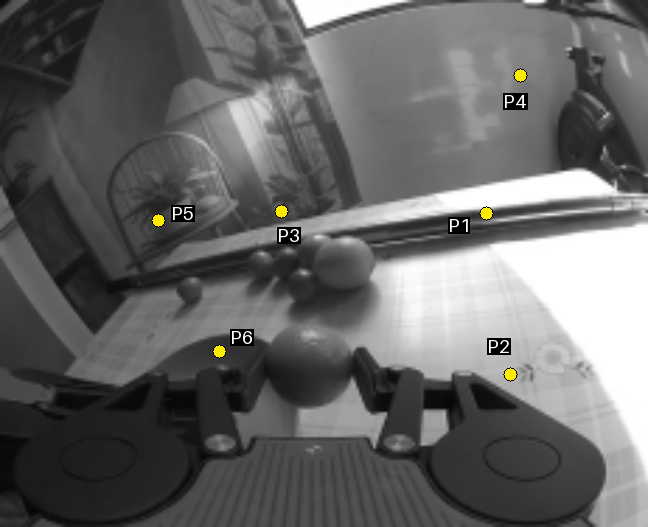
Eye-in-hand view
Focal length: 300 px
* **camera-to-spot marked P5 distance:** 93.4 centimeters
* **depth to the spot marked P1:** 30.3 centimeters
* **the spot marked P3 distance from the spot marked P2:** 105.0 centimeters
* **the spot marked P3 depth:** 113.5 centimeters
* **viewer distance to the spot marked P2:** 17.3 centimeters
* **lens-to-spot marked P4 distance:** 83.8 centimeters
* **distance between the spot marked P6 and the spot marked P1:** 32.9 centimeters
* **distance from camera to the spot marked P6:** 28.7 centimeters
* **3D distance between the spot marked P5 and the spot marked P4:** 159.9 centimeters
